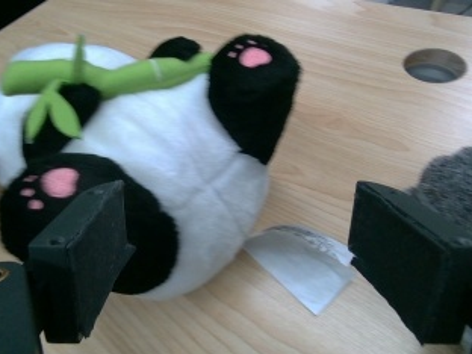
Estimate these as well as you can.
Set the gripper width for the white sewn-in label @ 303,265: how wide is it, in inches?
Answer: I'd say 2.2 inches.
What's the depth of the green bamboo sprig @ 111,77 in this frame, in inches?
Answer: Depth: 6.8 inches.
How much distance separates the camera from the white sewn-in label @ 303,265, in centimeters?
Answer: It's roughly 21.3 centimeters from the lens.
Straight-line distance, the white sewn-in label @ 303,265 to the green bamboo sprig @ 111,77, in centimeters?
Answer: ~16.1 centimeters
